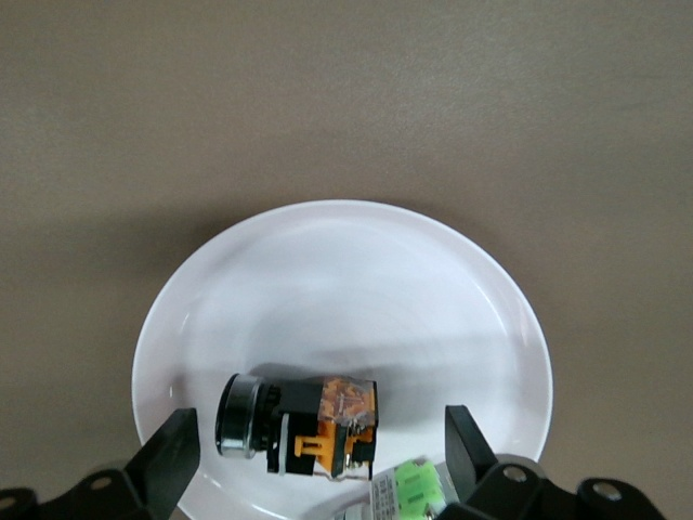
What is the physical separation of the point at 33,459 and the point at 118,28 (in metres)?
0.212

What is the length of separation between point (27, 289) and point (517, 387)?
231 mm

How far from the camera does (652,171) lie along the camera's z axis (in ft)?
0.587

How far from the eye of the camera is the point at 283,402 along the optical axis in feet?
0.567

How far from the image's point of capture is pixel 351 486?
21.1 cm

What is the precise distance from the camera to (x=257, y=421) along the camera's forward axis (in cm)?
17.1

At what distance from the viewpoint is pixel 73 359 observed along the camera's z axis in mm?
200

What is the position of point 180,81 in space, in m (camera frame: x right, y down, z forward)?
(-0.070, -0.074, 0.172)

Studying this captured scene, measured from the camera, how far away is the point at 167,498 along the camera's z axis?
0.405ft

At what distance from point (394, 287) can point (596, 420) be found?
124mm

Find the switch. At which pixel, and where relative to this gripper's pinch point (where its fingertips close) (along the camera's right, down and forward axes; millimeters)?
[304,424], offset (-7, 6, 5)

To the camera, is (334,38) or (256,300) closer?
(334,38)

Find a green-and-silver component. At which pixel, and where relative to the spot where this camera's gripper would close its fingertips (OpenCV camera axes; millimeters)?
(405, 488), offset (37, 46, 31)

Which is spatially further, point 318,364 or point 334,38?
point 318,364

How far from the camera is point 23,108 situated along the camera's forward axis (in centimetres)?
17.5

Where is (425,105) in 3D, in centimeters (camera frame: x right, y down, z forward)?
(3.2, -6.5, 17.4)

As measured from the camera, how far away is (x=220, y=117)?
0.575 ft

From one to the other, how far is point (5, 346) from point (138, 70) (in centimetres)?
14.5
